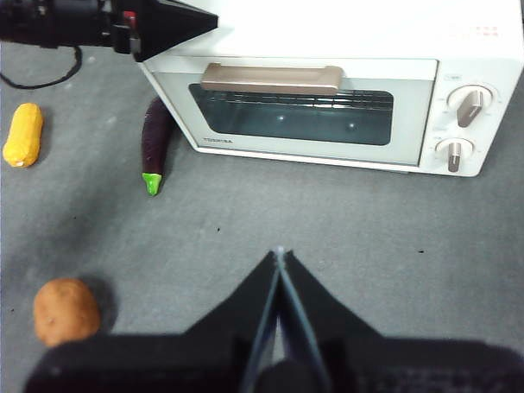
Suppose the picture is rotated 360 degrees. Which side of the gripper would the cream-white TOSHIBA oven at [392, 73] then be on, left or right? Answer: right
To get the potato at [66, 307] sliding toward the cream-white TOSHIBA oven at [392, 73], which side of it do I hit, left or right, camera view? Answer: left
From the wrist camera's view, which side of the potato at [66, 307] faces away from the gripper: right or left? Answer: left
